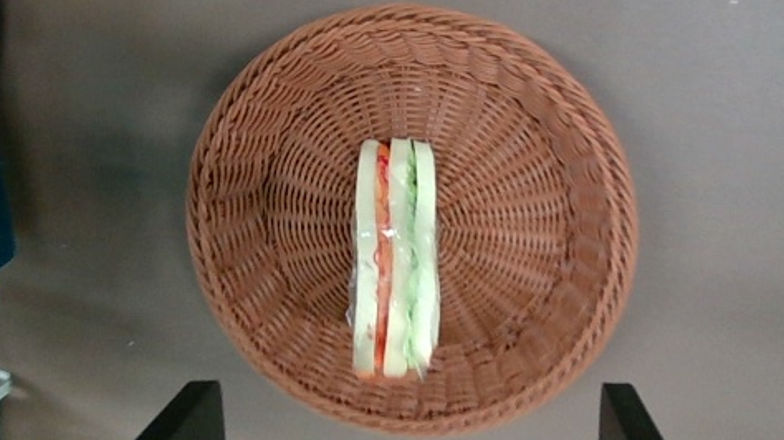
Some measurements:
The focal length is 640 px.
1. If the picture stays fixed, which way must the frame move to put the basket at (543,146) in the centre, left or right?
Right.
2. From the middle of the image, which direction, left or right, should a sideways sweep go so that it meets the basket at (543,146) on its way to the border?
Right.
